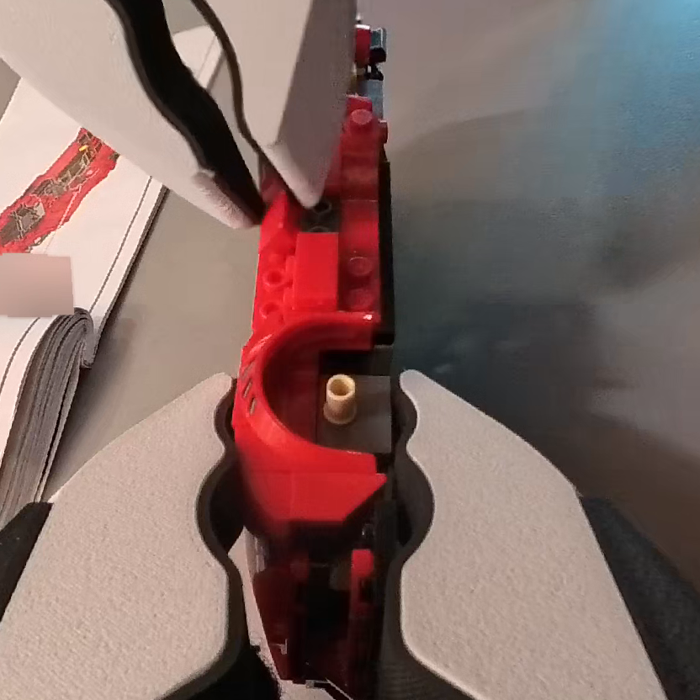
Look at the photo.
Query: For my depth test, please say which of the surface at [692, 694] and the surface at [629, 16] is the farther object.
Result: The surface at [629, 16] is the farther one.
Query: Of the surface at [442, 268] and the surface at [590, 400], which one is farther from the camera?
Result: Probably the surface at [442, 268].
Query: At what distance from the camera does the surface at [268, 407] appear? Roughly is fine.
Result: The camera is 11cm from the surface at [268, 407].
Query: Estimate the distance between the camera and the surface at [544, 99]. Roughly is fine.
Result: Around 24cm.
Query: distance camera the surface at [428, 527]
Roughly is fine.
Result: 9cm, roughly.
